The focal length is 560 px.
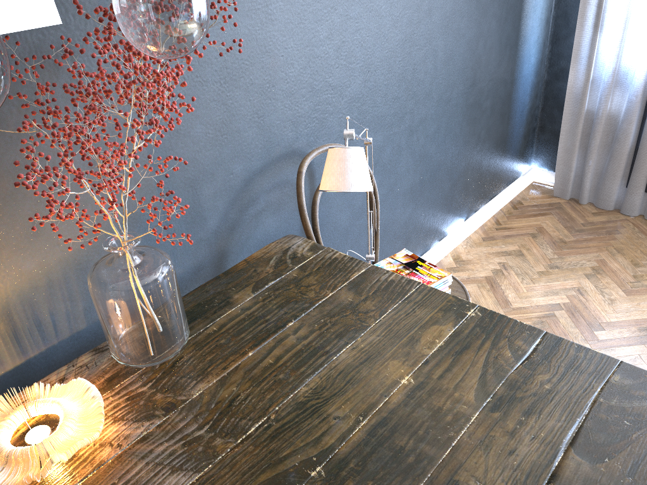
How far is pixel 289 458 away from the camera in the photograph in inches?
40.1

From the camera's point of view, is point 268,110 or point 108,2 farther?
point 268,110

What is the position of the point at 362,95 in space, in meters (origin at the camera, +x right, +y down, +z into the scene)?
(0.14, -0.56, 2.02)

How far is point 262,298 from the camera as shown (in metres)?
1.45

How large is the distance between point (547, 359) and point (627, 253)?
1.94 meters

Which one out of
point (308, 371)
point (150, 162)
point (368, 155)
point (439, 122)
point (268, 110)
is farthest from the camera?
point (439, 122)

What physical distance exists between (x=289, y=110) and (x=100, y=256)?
73 centimetres

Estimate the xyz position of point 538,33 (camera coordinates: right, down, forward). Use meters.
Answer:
(1.17, -1.18, 3.04)

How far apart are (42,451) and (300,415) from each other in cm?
47

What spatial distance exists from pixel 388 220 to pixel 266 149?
85 cm

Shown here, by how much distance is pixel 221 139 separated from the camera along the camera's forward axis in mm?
1589

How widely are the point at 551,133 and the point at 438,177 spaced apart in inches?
46.1

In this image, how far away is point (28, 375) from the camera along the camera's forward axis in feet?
4.45

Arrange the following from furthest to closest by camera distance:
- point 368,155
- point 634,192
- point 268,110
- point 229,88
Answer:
point 634,192, point 368,155, point 268,110, point 229,88

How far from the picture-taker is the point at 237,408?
1.13 m

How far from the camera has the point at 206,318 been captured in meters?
1.39

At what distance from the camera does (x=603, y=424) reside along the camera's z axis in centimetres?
104

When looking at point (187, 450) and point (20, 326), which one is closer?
point (187, 450)

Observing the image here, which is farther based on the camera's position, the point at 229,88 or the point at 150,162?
the point at 229,88

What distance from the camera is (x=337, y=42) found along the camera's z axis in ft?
6.02

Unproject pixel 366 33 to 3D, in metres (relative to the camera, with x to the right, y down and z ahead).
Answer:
(0.15, -0.75, 1.94)

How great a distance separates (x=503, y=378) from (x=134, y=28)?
0.94 metres

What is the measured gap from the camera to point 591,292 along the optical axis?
8.38ft
